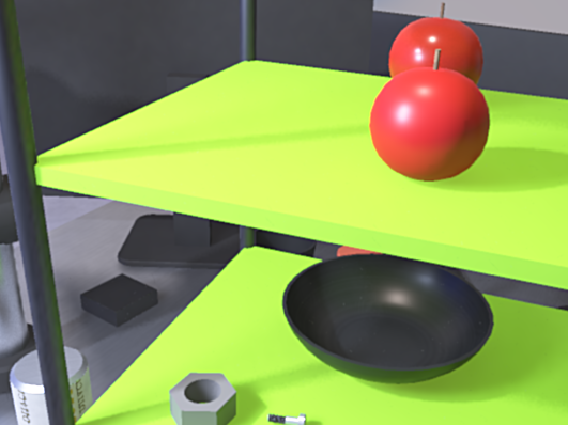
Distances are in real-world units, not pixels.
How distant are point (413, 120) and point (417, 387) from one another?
242 millimetres

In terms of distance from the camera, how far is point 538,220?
0.311m

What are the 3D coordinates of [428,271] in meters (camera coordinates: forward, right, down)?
(0.568, 0.124, 0.051)

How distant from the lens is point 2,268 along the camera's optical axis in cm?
72.9

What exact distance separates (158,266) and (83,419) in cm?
57.9

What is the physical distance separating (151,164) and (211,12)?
0.634 metres

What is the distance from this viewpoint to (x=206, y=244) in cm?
106.7

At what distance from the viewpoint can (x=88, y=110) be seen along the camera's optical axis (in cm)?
100.9

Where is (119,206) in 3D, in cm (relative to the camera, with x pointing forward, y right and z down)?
(122.1, -29.5, -1.0)

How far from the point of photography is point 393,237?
0.968 ft

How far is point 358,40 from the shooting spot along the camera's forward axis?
3.117 feet

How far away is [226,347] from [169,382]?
56 mm

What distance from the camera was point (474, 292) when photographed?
0.530 m

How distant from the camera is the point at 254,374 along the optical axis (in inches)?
19.49

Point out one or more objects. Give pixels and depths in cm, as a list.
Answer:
- bowl (387,317): 55.8 cm
- nut (202,414): 43.1 cm
- bolt (289,420): 44.1 cm
- box (119,299): 89.9 cm
